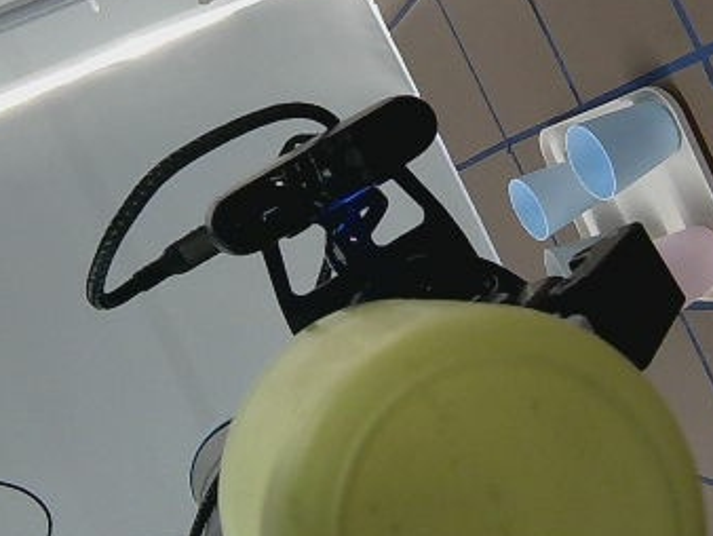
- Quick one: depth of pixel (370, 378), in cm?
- Depth: 13.7 centimeters.
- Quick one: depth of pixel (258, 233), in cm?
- Depth: 32.6 centimeters.
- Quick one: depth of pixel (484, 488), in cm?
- Depth: 13.4 centimeters.
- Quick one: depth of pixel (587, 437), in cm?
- Depth: 13.6 centimeters.
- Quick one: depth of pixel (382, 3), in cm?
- Depth: 147.3 centimeters.
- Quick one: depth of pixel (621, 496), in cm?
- Depth: 13.5 centimeters.
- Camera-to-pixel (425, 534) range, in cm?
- It's roughly 13.2 centimeters from the lens.
